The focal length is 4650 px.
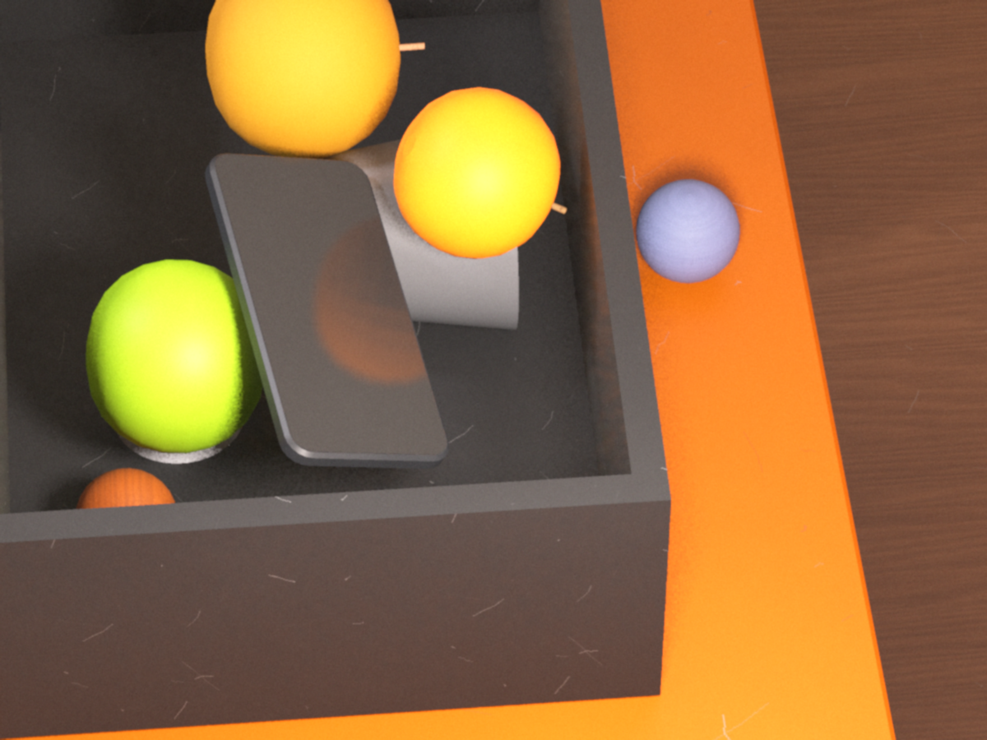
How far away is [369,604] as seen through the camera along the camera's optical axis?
172.4 cm

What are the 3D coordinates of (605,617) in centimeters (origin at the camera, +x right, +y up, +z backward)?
(4.2, -9.3, -174.3)

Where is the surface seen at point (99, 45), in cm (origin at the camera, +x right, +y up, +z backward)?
(-17.0, 14.0, -200.1)

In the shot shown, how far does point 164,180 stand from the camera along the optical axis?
1951 mm

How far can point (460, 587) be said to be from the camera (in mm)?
1721

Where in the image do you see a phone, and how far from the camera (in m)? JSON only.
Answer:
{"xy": [326, 312], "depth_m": 1.786}

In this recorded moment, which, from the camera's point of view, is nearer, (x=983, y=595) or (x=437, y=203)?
(x=437, y=203)

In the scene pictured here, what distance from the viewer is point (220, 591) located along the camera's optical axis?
171.0 centimetres

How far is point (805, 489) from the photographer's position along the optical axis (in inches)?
72.87

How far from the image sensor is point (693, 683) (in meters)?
1.789

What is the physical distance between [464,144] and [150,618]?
22.0 cm

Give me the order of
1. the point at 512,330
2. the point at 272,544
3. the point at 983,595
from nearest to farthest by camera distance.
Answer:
the point at 272,544 < the point at 512,330 < the point at 983,595

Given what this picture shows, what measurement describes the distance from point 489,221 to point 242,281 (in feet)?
0.320

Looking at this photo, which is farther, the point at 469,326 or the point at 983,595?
the point at 983,595

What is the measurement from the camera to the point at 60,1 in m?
1.986

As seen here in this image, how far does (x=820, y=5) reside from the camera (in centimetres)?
311.7

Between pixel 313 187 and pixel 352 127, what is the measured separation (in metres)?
0.035

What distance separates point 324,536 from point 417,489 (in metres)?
0.038
